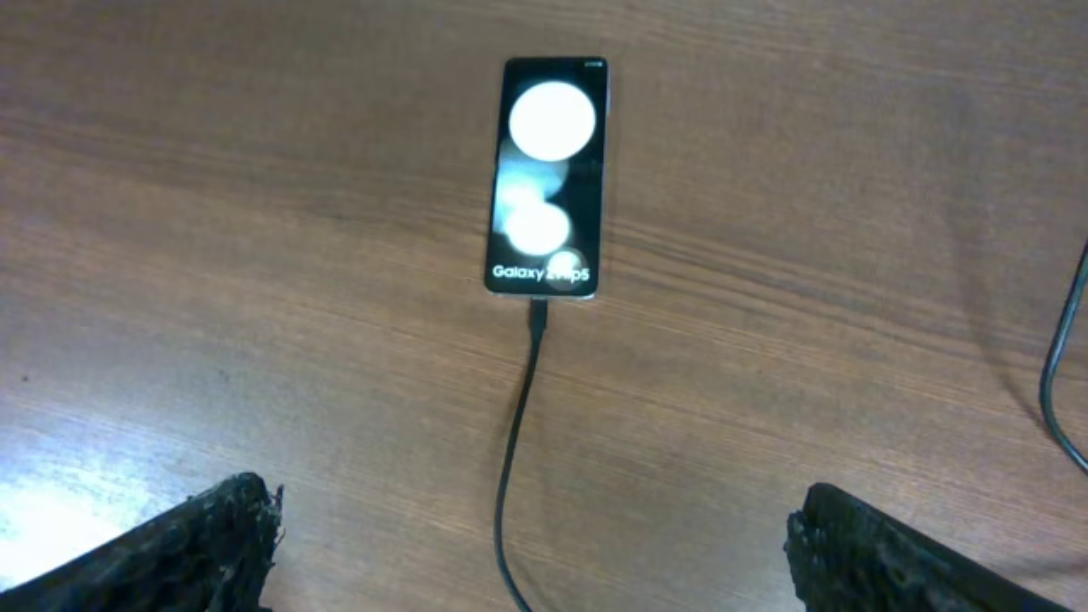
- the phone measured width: 6.9 centimeters
